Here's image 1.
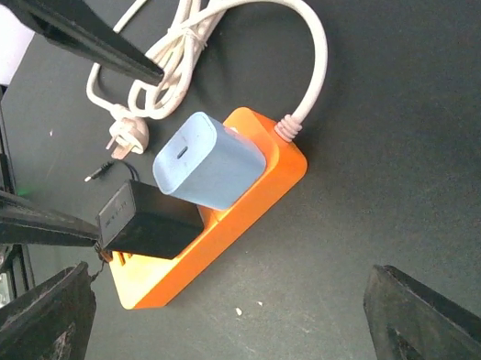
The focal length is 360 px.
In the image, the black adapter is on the left.
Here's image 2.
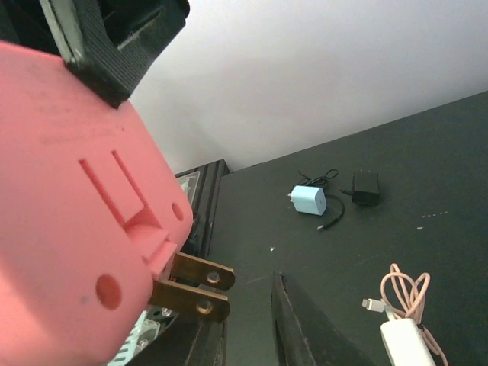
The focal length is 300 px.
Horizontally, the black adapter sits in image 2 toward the right.
